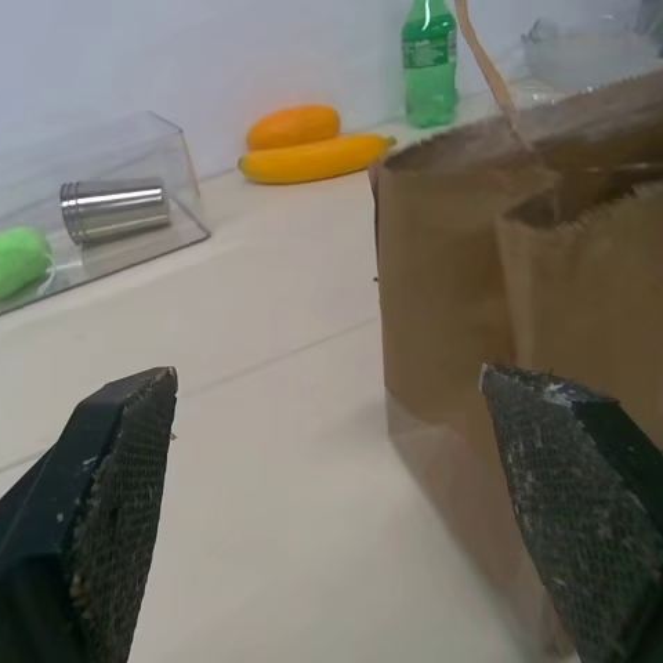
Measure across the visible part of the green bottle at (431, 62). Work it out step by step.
Real span ≈ 6.0 cm
Edge pixels: (404, 63), (456, 62)
Span in pixels = √((456 - 404)² + (63 - 62)²) = 52 px
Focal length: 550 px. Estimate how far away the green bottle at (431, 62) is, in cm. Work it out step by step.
Depth = focal length × real span / span in pixels = 550 × 6.0 / 52 = 63.5 cm
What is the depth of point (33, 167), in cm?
57.2
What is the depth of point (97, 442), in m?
0.070
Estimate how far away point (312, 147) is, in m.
0.569
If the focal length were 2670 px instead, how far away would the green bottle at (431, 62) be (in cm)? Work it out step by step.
Depth = focal length × real span / span in pixels = 2670 × 6.0 / 52 = 308.1 cm
